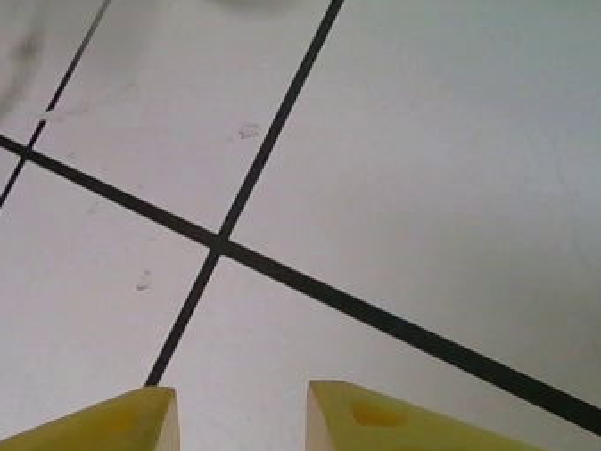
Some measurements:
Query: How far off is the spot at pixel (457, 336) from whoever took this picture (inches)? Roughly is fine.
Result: Roughly 5 inches
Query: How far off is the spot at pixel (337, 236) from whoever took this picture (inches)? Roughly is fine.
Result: Roughly 6 inches
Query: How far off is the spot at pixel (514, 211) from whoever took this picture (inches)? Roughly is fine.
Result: Roughly 6 inches
